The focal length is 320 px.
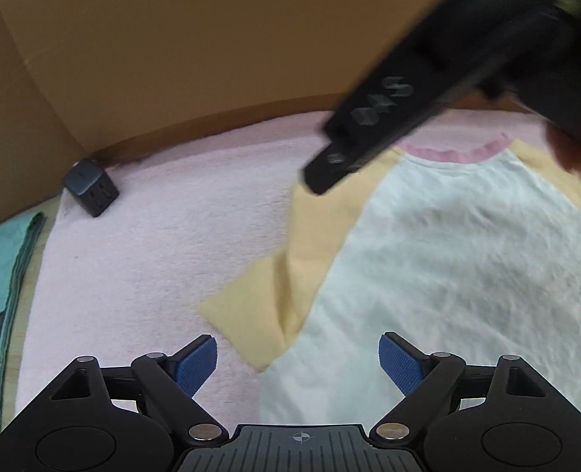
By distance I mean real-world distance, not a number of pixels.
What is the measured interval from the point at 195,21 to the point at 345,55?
13.0cm

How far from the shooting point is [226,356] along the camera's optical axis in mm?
189

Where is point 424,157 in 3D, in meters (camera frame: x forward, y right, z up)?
(0.260, 0.118, 0.071)

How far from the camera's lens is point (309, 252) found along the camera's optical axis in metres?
0.224

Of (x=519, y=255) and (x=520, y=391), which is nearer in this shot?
(x=520, y=391)

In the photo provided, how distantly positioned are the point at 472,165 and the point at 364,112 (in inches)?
8.78

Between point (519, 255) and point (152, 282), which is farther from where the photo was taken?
point (152, 282)

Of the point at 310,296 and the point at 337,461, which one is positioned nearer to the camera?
the point at 337,461

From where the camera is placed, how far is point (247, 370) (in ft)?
0.596

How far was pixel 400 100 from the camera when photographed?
7.2cm

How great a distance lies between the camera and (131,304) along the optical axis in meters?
0.223

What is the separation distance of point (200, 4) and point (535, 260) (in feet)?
1.044

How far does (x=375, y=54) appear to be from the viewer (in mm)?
243

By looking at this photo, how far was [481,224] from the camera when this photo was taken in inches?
8.37

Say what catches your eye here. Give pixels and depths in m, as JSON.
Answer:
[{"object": "yellow sleeve", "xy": [273, 297], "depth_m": 0.208}, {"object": "shirt", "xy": [457, 280], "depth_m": 0.192}, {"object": "small dark charger block", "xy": [92, 188], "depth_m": 0.272}, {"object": "brown cardboard wall", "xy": [201, 49], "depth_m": 0.230}, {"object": "pink collar", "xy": [457, 154], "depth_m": 0.255}, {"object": "pink towel", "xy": [166, 263], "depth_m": 0.240}]

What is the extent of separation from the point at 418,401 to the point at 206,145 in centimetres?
30.1

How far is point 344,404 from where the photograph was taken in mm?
160

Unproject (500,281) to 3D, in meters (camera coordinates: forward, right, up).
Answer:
(0.183, 0.143, -0.028)
